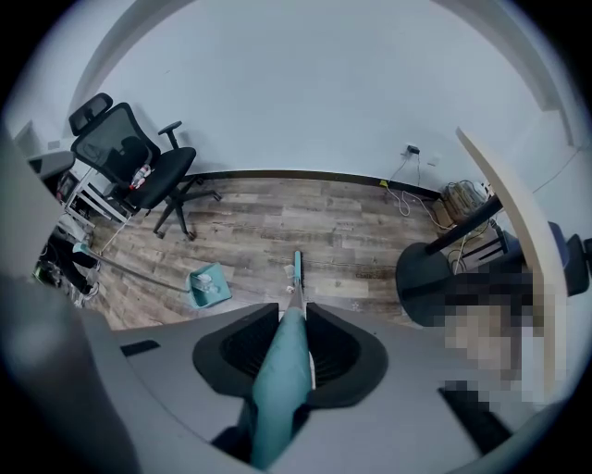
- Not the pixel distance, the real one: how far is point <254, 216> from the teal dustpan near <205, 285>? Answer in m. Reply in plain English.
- Approximately 0.530 m.
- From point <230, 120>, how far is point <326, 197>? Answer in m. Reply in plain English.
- approx 0.864 m
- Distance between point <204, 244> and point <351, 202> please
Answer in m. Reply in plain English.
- About 1.063 m, straight-line.
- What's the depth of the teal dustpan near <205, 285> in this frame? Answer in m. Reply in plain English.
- It's 0.713 m away.
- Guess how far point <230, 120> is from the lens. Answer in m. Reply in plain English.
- Around 0.730 m.
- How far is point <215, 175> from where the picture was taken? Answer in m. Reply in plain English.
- Roughly 1.060 m from the viewpoint.
